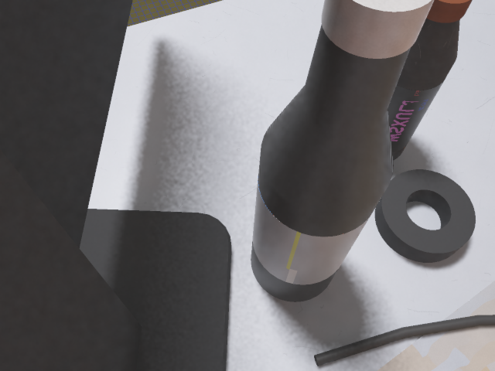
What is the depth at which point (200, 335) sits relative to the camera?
0.966 ft

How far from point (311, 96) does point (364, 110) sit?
0.065 feet

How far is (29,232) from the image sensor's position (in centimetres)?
13.4

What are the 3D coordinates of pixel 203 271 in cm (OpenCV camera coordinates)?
(-3.0, 5.8, 31.5)

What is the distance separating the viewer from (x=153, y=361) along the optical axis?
0.940ft

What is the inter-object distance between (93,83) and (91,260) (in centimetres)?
12.1

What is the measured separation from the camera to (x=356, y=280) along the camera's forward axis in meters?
0.325

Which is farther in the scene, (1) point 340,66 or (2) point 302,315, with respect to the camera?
(2) point 302,315

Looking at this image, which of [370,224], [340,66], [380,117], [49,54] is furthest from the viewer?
[370,224]

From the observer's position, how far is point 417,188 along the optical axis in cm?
34.0

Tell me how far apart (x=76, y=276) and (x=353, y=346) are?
7.58 inches

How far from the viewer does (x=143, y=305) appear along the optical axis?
303 millimetres

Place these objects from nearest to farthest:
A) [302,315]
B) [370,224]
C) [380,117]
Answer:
[380,117] → [302,315] → [370,224]

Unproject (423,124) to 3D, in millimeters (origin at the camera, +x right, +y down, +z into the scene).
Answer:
(148, -52, 392)

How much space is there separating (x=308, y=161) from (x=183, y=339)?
0.167 m

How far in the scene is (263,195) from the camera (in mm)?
221

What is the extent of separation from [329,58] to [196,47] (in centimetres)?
30.4

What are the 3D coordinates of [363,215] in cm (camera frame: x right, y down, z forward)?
(5.1, 1.3, 20.6)

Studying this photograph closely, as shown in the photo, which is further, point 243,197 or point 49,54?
point 243,197

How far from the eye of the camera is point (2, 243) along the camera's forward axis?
120 mm

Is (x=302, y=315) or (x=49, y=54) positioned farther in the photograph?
(x=302, y=315)

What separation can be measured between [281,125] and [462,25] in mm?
348

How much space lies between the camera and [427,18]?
0.262m
